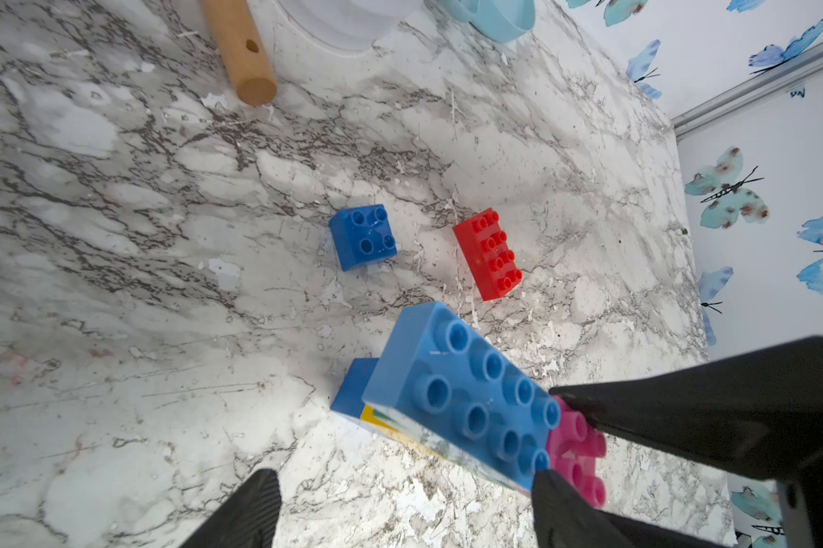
Pick whichever of the partly built spoon and the dark-blue brick at pixel (364, 236) is closer to the fingertips.

partly built spoon

Question for the scene: gripper goes 6cm ahead in its facing direction — is the wooden handle still beyond it?

Yep.

Is the red brick at pixel (488, 254) to the gripper's left or to its right?

right

Forward gap along the tool axis between gripper tips and the red brick at pixel (488, 254), in cm? Leave out the unit.

18.4

The wooden handle is the target. How far do I shift sideways and vertically to align, in cm?

8.1 left and 11.6 up

